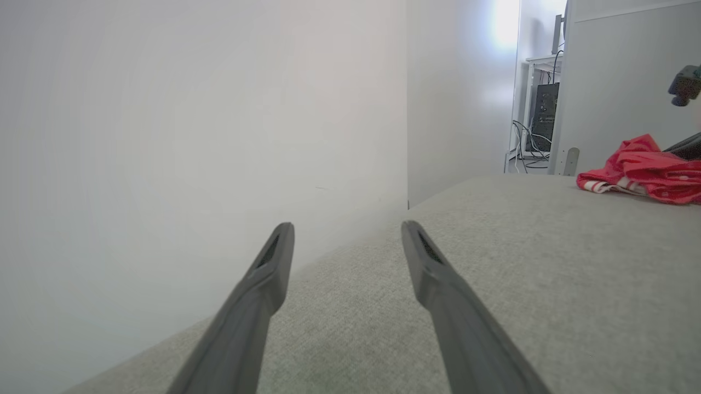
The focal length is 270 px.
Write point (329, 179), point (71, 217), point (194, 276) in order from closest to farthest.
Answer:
point (71, 217) < point (194, 276) < point (329, 179)

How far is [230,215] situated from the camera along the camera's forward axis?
32.1 cm

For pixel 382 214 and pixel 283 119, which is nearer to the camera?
pixel 283 119

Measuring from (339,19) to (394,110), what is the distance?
18.5 centimetres

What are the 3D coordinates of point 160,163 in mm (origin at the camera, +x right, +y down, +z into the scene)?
(-186, -21, 262)

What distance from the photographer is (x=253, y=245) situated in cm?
34.8

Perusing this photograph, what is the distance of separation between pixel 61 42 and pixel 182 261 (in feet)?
0.717

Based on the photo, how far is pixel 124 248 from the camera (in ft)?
0.826

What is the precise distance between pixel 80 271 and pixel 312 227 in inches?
10.17

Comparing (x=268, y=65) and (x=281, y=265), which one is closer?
(x=281, y=265)

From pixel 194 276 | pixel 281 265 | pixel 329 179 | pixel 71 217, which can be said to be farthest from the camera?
pixel 329 179

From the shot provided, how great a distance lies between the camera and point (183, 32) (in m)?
0.250

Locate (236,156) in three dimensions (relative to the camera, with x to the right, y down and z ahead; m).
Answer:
(-0.131, -0.034, 0.314)

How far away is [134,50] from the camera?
0.747 feet

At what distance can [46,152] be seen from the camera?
0.669 feet

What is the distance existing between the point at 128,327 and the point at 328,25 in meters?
0.424

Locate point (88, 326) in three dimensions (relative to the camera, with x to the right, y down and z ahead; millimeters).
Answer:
(-244, 133, 239)

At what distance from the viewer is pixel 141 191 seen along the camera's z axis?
10.04 inches

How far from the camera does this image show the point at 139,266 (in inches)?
10.34

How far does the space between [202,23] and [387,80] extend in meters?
0.300

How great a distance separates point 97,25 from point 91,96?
0.183 ft

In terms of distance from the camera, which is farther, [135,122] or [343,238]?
[343,238]

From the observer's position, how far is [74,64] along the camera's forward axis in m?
0.202
